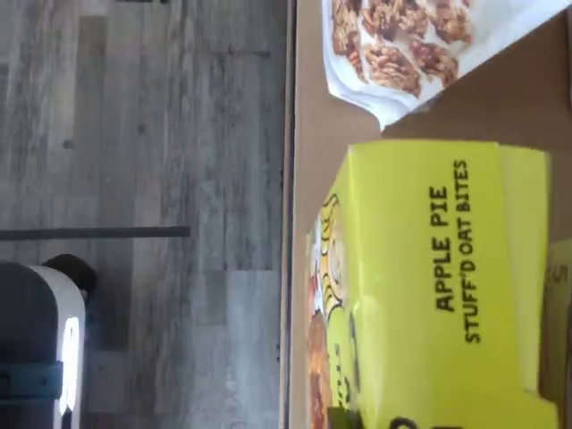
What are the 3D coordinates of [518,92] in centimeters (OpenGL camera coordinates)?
(12.0, 7.0, -29.0)

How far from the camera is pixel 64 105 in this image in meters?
1.022

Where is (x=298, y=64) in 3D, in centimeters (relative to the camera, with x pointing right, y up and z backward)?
(0.3, 8.5, -28.7)

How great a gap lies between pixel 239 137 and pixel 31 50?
43.1 cm

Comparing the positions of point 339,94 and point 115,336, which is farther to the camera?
point 115,336

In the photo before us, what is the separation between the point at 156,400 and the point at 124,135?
486 millimetres

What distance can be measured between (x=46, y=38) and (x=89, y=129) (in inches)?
7.94

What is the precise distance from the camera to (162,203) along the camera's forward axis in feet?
3.278

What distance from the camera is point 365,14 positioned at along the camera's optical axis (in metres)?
0.221

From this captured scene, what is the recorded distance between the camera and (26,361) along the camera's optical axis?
2.059ft

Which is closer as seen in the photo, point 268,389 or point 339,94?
point 339,94

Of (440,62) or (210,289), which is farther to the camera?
(210,289)

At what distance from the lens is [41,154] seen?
1007mm

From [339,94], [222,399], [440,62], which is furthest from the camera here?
[222,399]

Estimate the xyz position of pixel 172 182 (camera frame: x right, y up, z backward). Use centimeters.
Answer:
(-22.5, 7.7, -100.5)

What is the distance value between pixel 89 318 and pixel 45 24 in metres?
0.570

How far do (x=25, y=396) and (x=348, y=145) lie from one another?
20.41 inches

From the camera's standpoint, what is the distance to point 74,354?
67.9 cm

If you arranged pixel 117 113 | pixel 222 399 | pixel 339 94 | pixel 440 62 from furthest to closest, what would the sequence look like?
pixel 117 113 > pixel 222 399 > pixel 339 94 > pixel 440 62

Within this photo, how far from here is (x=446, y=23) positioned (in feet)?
0.602

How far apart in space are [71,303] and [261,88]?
545 millimetres

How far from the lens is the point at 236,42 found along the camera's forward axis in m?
1.047

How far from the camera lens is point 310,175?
27.8cm
